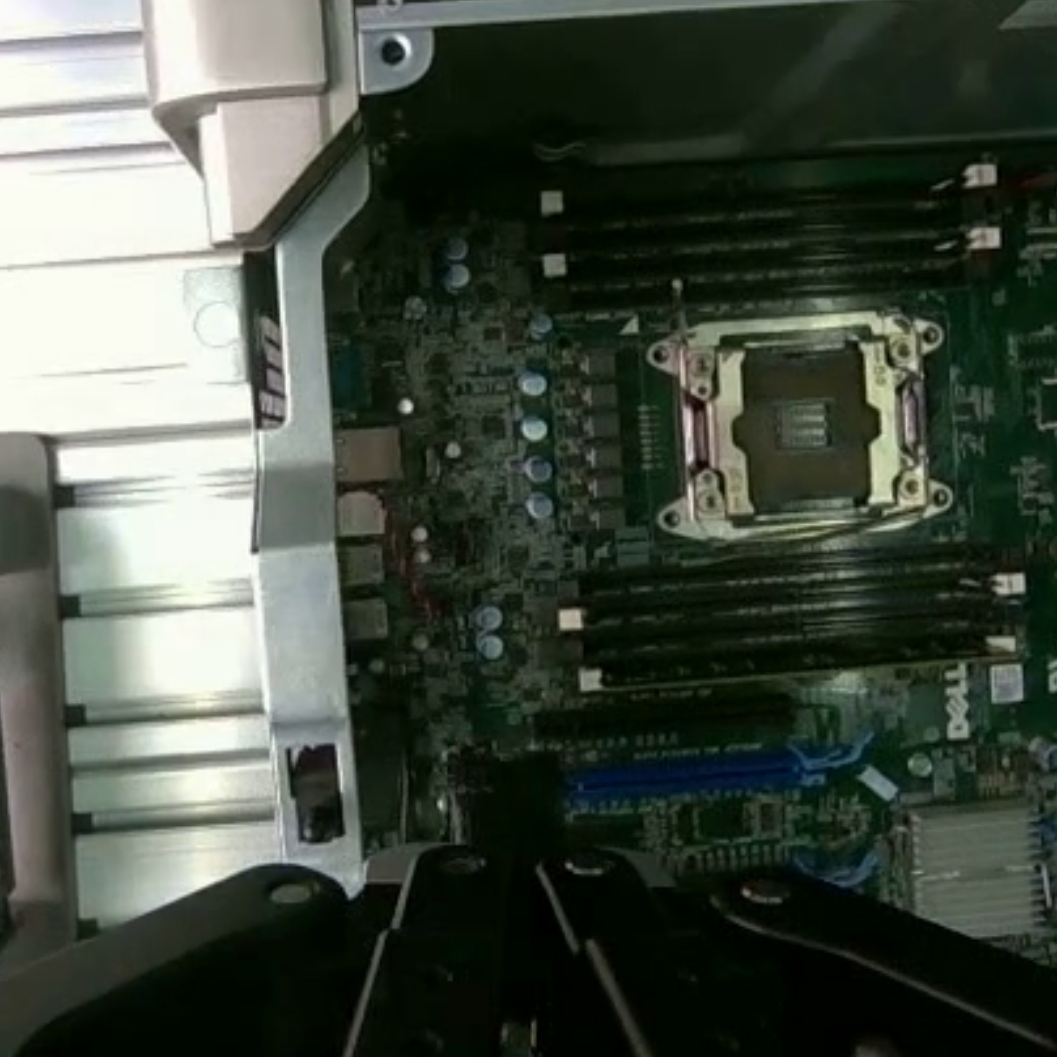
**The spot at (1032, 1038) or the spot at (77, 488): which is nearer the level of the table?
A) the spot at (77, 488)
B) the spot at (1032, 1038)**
A)

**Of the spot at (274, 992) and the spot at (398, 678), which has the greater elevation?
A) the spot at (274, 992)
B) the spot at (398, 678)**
A)

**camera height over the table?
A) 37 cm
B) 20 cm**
A)

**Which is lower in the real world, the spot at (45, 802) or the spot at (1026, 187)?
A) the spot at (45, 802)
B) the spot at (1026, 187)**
A)

